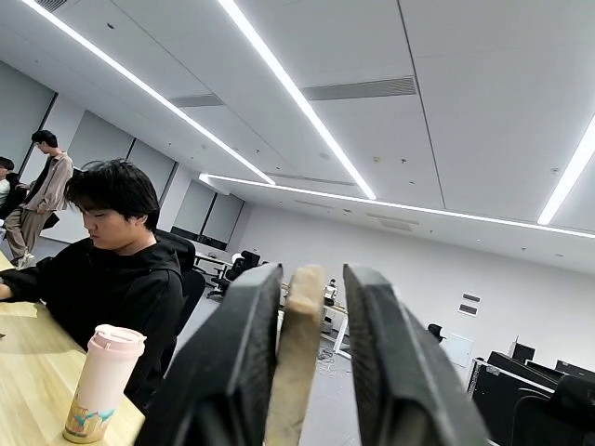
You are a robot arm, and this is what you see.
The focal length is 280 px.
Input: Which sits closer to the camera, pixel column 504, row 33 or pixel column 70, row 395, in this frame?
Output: pixel column 70, row 395
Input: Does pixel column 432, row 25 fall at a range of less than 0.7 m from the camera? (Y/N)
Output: N
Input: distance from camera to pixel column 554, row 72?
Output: 1.48 m
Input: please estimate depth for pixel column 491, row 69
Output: 1.58 m
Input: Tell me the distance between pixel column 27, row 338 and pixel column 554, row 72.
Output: 2.45 m
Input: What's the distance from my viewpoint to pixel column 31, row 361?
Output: 0.62 m
